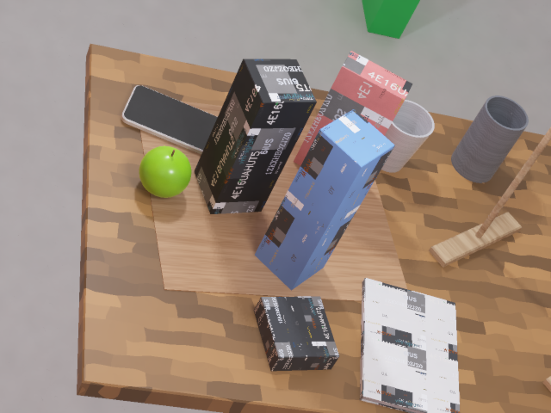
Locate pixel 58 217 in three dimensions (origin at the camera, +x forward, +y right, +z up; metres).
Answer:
(2.705, -0.449, -0.022)

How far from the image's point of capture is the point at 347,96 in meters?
1.649

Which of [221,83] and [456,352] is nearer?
[456,352]

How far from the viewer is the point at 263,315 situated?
1.531 metres

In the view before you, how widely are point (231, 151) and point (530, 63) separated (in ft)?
7.280

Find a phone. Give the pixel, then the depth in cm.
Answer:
(168, 119), 170.9 cm

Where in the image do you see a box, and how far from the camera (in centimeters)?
(254,135), 153.7 centimeters

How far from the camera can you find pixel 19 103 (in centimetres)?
287.7

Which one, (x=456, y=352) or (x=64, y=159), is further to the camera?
(x=64, y=159)

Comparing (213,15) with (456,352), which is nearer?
(456,352)

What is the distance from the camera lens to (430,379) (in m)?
1.568

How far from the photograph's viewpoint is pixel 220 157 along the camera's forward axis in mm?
1600

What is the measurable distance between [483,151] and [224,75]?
0.373 m

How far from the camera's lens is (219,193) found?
5.272 ft

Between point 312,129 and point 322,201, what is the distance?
0.731ft

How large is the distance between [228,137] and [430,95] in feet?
6.163

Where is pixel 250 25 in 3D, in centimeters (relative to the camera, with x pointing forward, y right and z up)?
(332.6, -6.2, 46.0)

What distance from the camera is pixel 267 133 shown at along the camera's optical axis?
5.062ft

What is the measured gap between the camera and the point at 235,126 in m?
1.560
